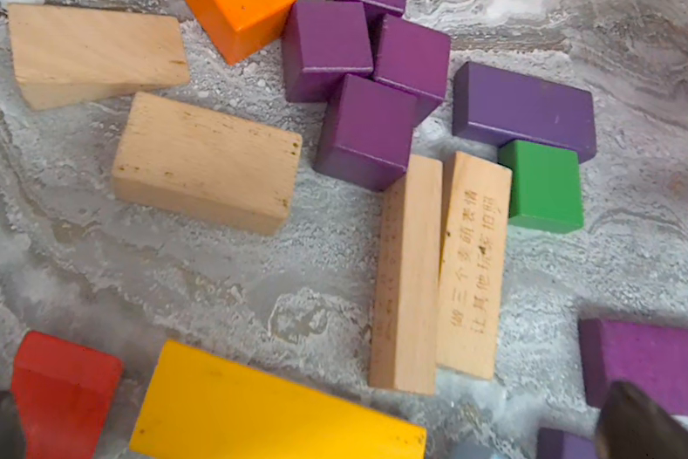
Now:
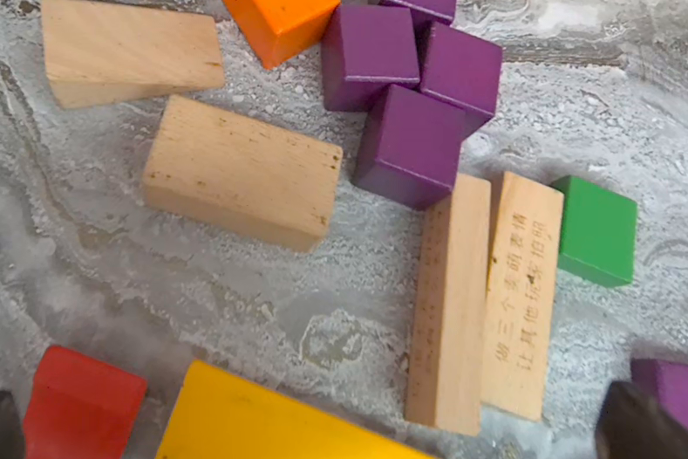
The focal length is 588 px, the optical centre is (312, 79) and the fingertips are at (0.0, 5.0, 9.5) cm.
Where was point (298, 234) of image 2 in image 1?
[263, 217]
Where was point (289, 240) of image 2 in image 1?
[255, 225]
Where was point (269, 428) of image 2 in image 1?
[240, 400]
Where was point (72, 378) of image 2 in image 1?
[51, 362]
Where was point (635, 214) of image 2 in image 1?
[579, 186]
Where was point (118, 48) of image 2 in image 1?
[85, 50]
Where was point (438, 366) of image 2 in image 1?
[396, 333]
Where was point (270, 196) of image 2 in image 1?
[235, 184]
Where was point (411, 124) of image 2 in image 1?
[366, 111]
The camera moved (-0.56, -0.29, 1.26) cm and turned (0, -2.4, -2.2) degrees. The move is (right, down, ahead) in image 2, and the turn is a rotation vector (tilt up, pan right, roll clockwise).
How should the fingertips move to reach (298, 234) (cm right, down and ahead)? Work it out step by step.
Same point in image 1: (263, 217)
Lens distortion: small
With the camera's turn undone = (263, 217) rotated by (0, 2.4, 2.2) degrees = (282, 215)
Disparity in y = 215 - 234 = -19 px
Pixels from centre = 215 - 79 = 136 px
Depth = (focal length * move down - pixels from centre * move ahead) / disparity = (588 * (-0.29) - 136 * 1.26) / (-19) = (-170.52 - 171.36) / (-19) = -341.88 / (-19) = 18.0 cm
Right of the camera ≈ -0.4 cm
Down from the camera ≈ 4.4 cm
Offset = (right, down, depth) - fingertips = (-0.4, 4.4, 18.0) - (0.0, 5.0, 9.5) = (-0.4, -0.6, 8.5) cm
Would the fingertips close on that exact spot? no
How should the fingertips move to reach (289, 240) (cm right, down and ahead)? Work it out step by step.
Same point in image 1: (255, 225)
Lens distortion: small
With the camera's turn undone = (255, 225) rotated by (0, 2.4, 2.2) degrees = (274, 223)
Disparity in y = 223 - 240 = -17 px
Pixels from centre = 223 - 79 = 144 px
Depth = (focal length * move down - pixels from centre * move ahead) / disparity = (588 * (-0.29) - 144 * 1.26) / (-17) = (-170.52 - 181.44) / (-17) = -351.96 / (-17) = 20.7 cm
Right of the camera ≈ -0.8 cm
Down from the camera ≈ 5.3 cm
Offset = (right, down, depth) - fingertips = (-0.8, 5.3, 20.7) - (0.0, 5.0, 9.5) = (-0.8, 0.3, 11.2) cm
Would the fingertips close on that exact spot? no
